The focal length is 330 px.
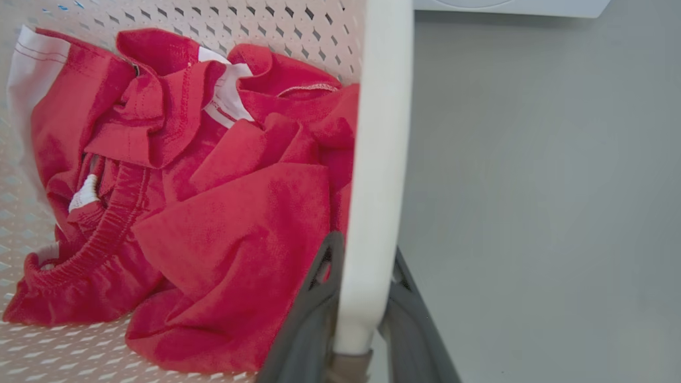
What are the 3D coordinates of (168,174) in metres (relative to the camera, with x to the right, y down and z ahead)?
(-0.089, -0.008, 0.173)

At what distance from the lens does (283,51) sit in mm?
181

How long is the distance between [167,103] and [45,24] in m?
0.10

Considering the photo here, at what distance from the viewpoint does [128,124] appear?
18.1cm

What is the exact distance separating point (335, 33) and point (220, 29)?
66 millimetres

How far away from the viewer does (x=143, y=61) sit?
188mm

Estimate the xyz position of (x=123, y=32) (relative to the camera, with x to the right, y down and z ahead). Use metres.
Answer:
(-0.121, -0.089, 0.188)

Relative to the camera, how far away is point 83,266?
6.79 inches

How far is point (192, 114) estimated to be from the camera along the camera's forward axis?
0.556 feet

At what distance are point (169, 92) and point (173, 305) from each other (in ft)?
0.37

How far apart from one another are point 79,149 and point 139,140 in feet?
0.14

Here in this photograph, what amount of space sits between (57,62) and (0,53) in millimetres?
30

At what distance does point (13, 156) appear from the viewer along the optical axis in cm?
19.9

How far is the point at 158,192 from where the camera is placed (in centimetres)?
17.9

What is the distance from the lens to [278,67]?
0.581 ft

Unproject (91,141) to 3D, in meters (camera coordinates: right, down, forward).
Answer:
(-0.139, -0.028, 0.187)

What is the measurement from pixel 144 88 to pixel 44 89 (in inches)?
2.88

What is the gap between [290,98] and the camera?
177mm
